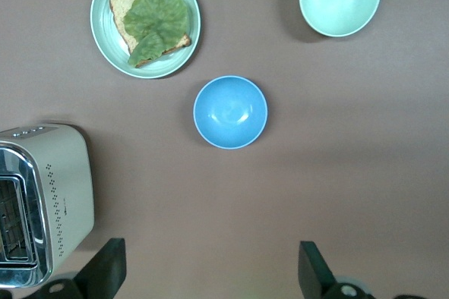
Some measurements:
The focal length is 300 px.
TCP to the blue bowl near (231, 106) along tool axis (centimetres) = 42.8
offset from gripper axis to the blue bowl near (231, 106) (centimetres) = right 1.0, up 10.3
